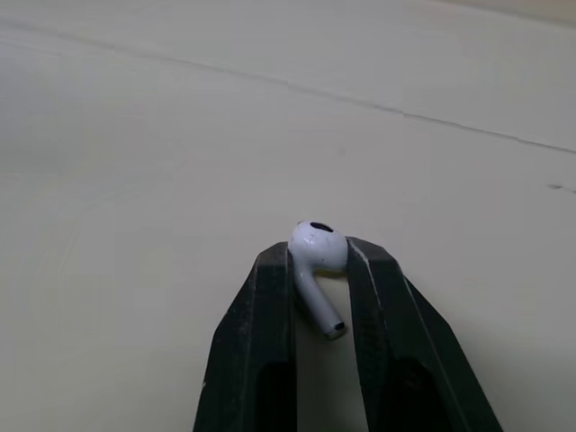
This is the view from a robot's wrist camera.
Tell me if the surface at (303, 249) is beyond 40 mm from the camera. -> yes
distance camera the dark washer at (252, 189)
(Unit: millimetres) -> I'd need a view that shows the dark washer, and this one doesn't.
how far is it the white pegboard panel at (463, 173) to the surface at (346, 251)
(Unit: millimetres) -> I can't see the white pegboard panel here.
